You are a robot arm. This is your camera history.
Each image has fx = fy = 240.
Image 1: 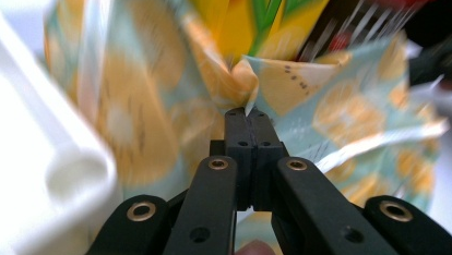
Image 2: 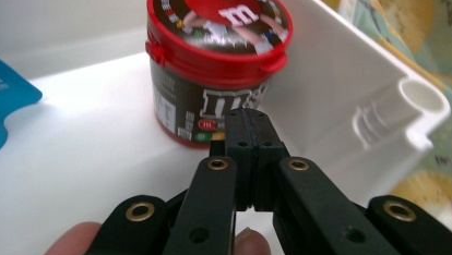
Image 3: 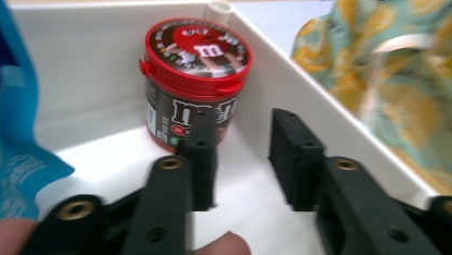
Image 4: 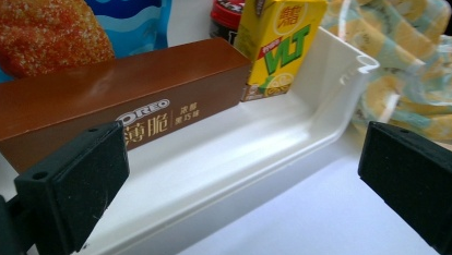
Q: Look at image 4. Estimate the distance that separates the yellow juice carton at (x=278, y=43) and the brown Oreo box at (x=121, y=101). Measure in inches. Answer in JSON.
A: {"estimate_in": 5.7}
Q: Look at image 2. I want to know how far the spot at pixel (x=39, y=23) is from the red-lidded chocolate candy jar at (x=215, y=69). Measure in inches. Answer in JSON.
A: {"estimate_in": 5.7}
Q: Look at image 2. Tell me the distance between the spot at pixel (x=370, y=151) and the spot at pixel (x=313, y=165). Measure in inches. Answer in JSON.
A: {"estimate_in": 1.3}
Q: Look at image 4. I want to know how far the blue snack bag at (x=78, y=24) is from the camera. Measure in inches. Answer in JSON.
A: {"estimate_in": 5.8}
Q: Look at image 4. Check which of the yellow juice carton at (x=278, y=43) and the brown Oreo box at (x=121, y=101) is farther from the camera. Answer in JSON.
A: {"estimate": "yellow juice carton"}
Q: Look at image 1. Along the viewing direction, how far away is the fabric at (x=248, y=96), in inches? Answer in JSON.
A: {"estimate_in": 4.4}
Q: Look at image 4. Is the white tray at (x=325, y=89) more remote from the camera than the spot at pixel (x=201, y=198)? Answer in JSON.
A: {"estimate": true}
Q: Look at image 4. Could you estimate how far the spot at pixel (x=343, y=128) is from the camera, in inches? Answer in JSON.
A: {"estimate_in": 8.2}
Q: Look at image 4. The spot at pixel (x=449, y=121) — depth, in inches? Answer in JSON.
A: {"estimate_in": 8.9}
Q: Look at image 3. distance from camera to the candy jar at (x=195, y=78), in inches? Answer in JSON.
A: {"estimate_in": 4.9}
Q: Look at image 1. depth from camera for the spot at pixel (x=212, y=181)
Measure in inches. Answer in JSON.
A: {"estimate_in": 2.6}
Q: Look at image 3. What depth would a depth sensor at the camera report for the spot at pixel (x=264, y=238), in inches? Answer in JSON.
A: {"estimate_in": 6.0}
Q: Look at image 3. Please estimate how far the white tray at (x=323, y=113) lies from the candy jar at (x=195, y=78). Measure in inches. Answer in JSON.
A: {"estimate_in": 2.9}
